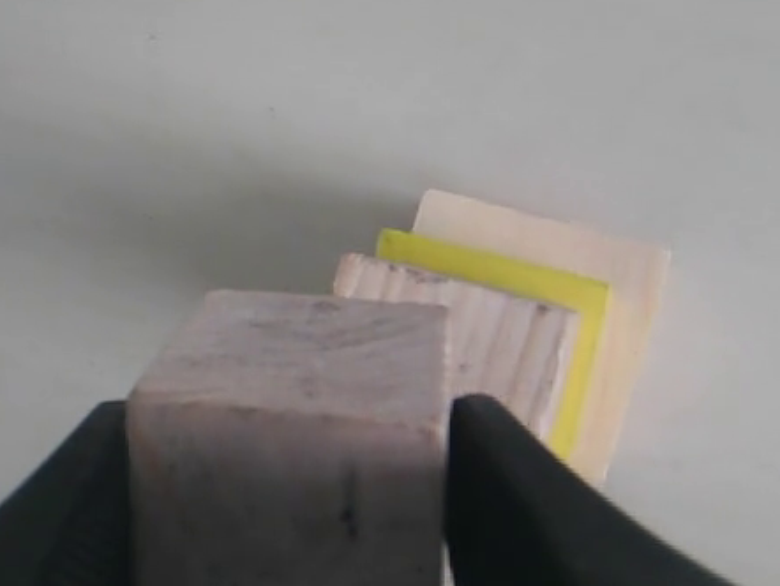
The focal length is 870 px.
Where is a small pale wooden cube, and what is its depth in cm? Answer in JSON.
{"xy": [290, 415], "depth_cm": 9.8}
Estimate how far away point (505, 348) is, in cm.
17.1
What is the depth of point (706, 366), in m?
0.33
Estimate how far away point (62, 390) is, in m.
0.43
